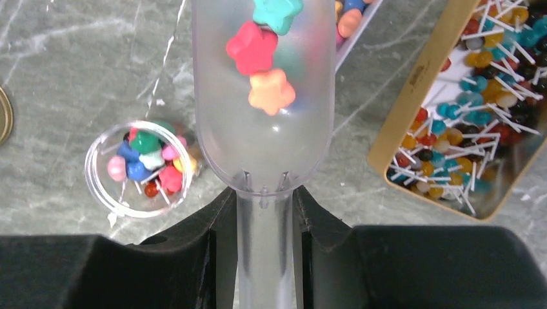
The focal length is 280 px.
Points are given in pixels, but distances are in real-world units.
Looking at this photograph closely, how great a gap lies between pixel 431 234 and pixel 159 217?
12.37 inches

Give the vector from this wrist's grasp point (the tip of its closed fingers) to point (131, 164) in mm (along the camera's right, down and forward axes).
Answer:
(-129, -8, 105)

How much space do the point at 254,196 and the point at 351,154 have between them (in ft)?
0.598

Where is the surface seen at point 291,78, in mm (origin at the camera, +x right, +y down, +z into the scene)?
(5, -32, 120)

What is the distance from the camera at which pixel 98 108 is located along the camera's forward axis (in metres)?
0.274

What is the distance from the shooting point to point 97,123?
10.91 inches

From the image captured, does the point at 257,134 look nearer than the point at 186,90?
Yes

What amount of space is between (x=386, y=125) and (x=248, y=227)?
7.74 inches

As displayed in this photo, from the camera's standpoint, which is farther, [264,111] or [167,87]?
[167,87]

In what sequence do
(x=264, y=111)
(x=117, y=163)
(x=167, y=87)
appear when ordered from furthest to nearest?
1. (x=167, y=87)
2. (x=117, y=163)
3. (x=264, y=111)

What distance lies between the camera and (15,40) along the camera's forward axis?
0.844 feet

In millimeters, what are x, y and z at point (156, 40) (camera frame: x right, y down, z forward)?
(-113, -105, 258)

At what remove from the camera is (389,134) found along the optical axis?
0.838ft

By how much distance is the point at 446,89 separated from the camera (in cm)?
26.9

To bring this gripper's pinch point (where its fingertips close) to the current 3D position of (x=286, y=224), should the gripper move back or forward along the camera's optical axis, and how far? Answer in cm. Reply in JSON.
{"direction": "back", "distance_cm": 1.8}

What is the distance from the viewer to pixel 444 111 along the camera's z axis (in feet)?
0.890

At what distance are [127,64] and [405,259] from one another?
0.296m

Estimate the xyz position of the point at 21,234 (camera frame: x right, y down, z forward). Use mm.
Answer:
(-286, 91, 309)

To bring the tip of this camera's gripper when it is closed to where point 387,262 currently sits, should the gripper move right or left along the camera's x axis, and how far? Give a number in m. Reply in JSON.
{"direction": "right", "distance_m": 0.018}

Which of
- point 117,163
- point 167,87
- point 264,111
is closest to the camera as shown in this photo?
point 264,111

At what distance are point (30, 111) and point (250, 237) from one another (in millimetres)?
286

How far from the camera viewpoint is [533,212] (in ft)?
1.003

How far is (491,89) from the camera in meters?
0.258

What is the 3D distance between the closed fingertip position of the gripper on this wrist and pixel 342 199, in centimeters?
17.1

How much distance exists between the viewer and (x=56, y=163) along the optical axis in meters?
0.288

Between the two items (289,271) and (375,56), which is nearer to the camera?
(289,271)

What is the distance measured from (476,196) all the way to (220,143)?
0.275m
